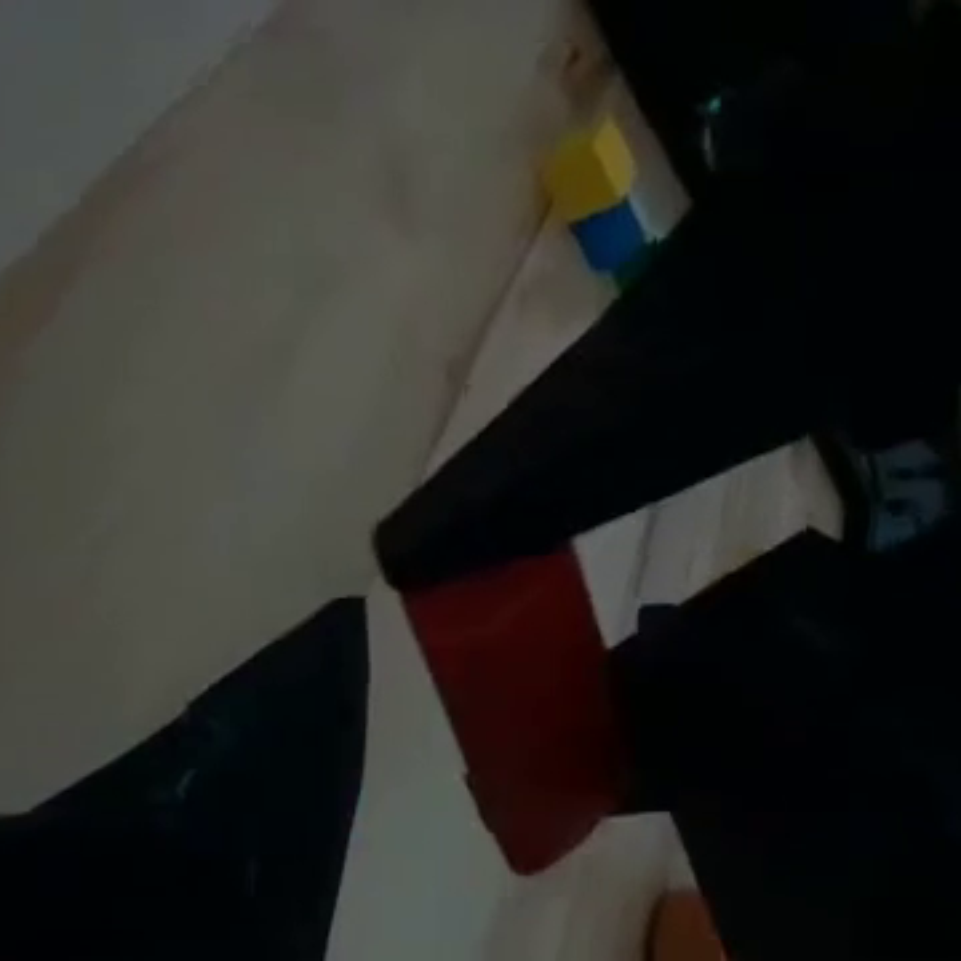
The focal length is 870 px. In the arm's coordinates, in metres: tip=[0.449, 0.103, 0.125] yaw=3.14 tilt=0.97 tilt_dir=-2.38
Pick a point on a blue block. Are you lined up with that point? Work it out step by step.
Blue block: pixel (609, 230)
Spot straight below the gripper: (39, 667)
Offset right in the picture ≈ 0.240 m
Offset up in the picture ≈ 0.212 m
Picture right, in the arm's axes = (cos(yaw), sin(yaw)) = (cos(3.14), sin(3.14)) = (-1.000, 0.002)
Picture up, in the arm's axes = (-sin(yaw), cos(yaw)) = (-0.002, -1.000)
Move = offset right · picture right + offset up · picture up = 0.240 · (-1.000, 0.002) + 0.212 · (-0.002, -1.000) = (-0.240, -0.212) m
Goal = tip + move = (0.449, 0.103) + (-0.240, -0.212) = (0.209, -0.109) m
Distance to move = √((-0.240)² + (-0.212)²) = 0.320 m
Lined up (within 0.02 m)? 0.320 ≥ 0.02, so no
